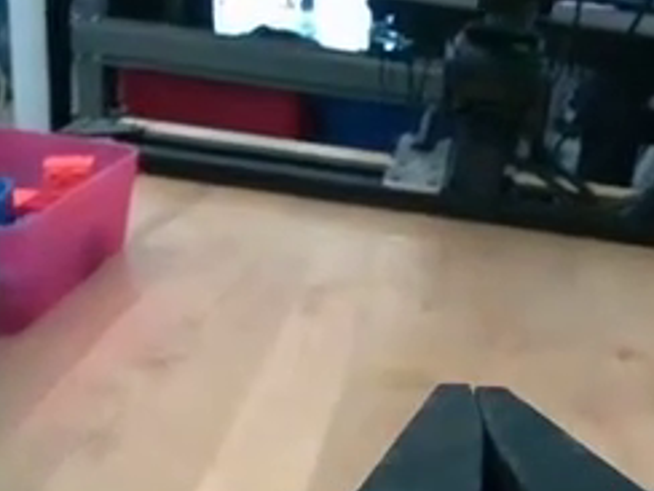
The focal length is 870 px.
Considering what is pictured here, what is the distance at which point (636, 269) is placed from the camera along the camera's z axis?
62.7 cm

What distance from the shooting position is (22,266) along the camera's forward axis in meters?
0.473

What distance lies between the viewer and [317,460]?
389 millimetres

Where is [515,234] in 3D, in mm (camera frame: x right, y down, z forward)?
(149, -8, 672)

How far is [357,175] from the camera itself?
2.477 feet

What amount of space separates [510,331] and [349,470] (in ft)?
0.578

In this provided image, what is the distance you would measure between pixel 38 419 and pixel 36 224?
11.9 cm

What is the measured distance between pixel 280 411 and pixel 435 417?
337mm

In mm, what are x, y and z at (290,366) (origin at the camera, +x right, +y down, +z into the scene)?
(-18, 64, 462)

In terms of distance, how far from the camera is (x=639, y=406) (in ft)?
1.481

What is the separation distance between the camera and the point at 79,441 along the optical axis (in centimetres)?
38.9

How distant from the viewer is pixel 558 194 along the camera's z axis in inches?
28.32

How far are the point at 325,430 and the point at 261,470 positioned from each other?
0.145ft

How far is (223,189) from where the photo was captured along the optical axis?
710mm

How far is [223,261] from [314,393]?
0.542ft

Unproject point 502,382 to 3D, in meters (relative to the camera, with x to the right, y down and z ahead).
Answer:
(0.096, 0.074, 0.464)

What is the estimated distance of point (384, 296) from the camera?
0.553 meters

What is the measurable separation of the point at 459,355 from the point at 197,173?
330 millimetres
